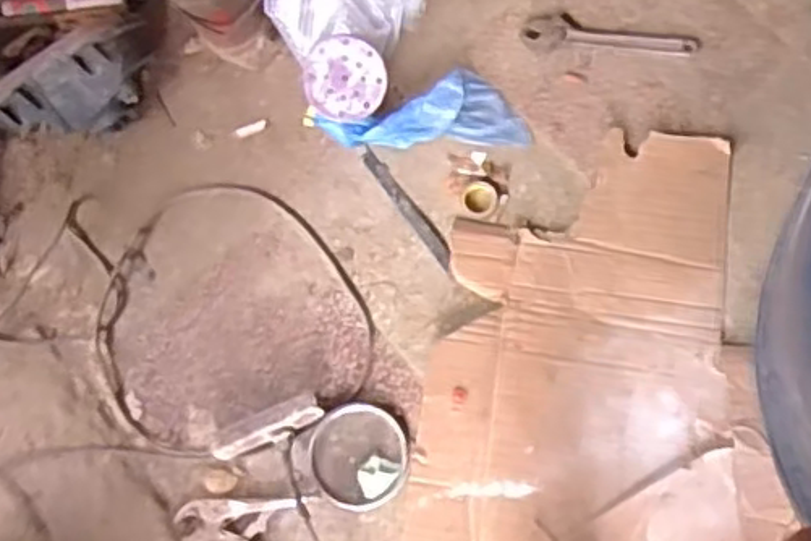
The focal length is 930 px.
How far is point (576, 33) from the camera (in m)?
1.530
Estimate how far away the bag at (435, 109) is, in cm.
154.2
